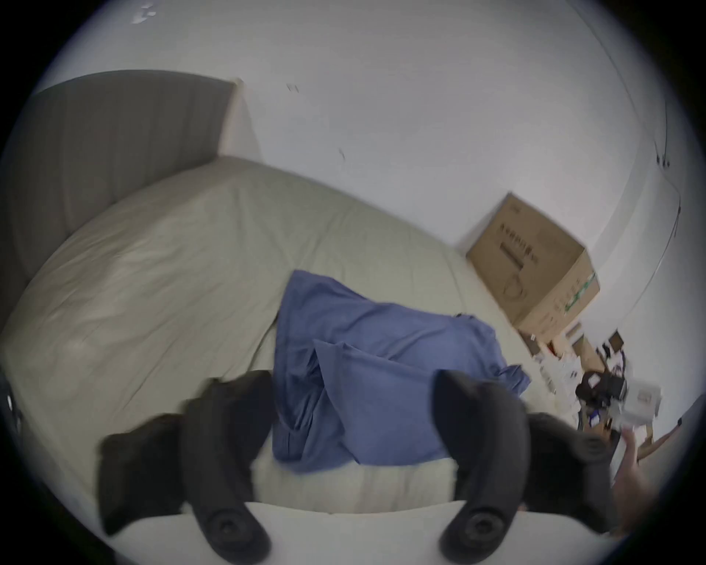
Measured from the camera, pixel (181,341) is 20.8 centimetres away.
Along the camera's viewing axis, pixel (232,333) is 25.7 centimetres out.
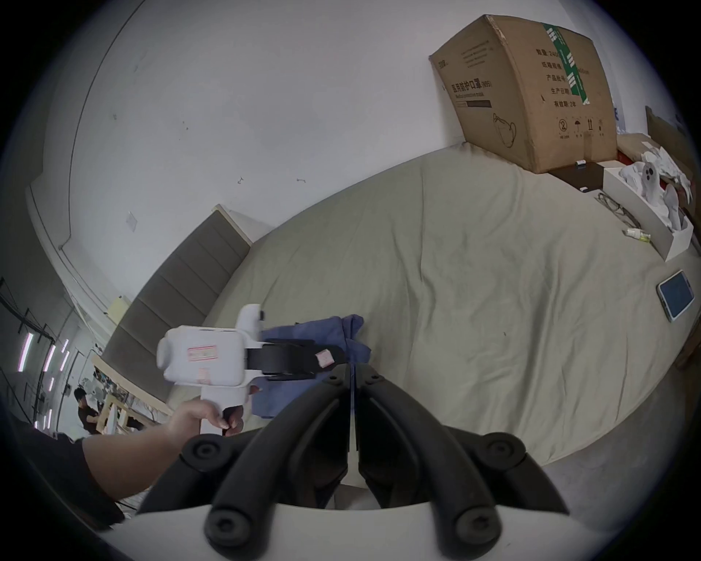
Measured from the camera, pixel (402,119) is 81.2 centimetres away.
Along the camera's viewing axis, pixel (369,166) is 100.5 centimetres out.
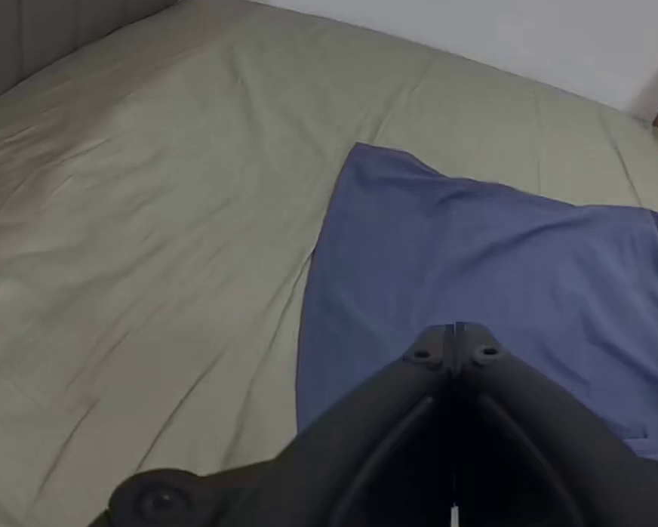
Measured from the camera, pixel (385,97) is 74.2 centimetres away.
Along the camera's viewing axis, pixel (124,159) is 49.3 centimetres out.
